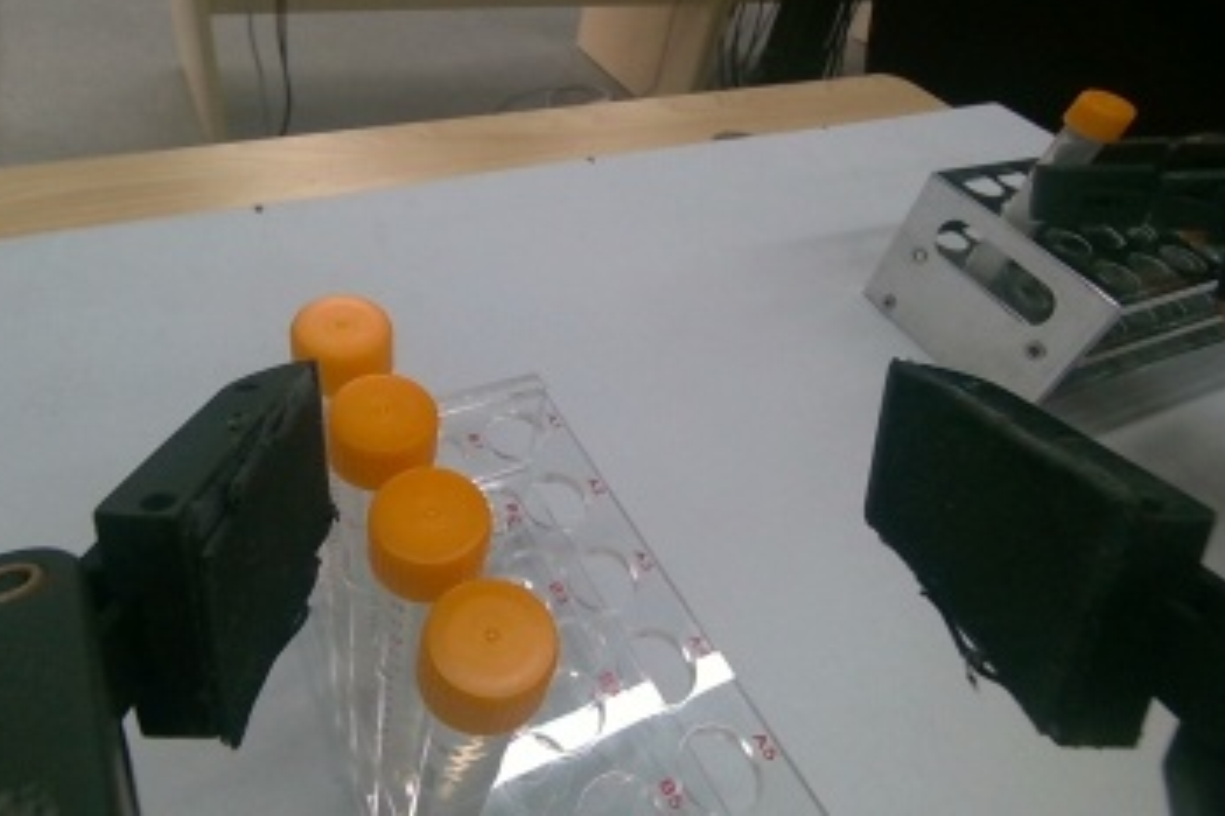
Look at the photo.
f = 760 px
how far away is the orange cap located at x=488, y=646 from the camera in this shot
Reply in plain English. The distance from the camera to the orange cap located at x=488, y=646 is 4.4 inches.
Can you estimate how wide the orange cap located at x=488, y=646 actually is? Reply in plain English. To fit around the orange cap located at x=488, y=646, the fingers should spread 0.8 inches.
